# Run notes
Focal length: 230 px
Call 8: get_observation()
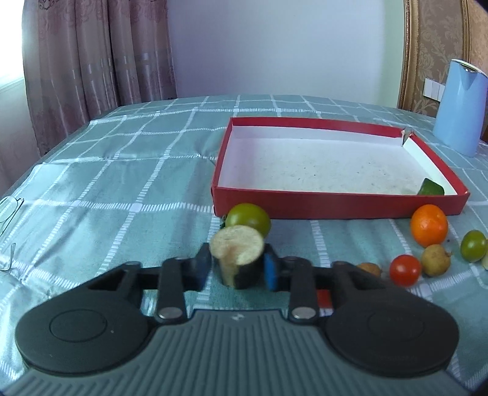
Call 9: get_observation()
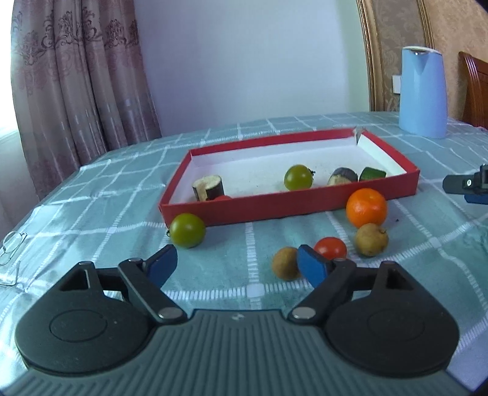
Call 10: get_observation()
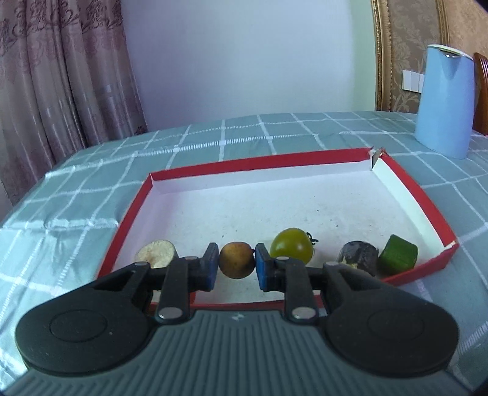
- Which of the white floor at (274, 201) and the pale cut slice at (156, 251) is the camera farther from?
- The white floor
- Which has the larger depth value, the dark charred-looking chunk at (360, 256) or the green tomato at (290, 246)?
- The green tomato
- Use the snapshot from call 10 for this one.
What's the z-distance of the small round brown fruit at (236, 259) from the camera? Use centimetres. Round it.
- 12cm
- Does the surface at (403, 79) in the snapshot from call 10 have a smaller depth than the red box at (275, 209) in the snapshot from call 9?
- No
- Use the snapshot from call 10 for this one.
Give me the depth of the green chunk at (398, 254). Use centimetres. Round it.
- 14cm
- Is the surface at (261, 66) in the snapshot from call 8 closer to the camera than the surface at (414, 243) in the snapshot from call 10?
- No
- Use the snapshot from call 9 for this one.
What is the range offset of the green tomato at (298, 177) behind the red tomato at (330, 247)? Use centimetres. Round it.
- 10cm
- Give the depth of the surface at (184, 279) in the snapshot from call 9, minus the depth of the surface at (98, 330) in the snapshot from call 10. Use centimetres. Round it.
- 14cm
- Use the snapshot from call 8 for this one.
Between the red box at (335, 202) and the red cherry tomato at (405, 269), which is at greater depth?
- The red box
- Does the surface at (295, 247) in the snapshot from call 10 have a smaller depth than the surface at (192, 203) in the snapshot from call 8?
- Yes
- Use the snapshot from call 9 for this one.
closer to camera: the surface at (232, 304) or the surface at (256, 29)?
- The surface at (232, 304)
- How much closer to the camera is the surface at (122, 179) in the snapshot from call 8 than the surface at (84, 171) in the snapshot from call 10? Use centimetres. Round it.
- 15cm
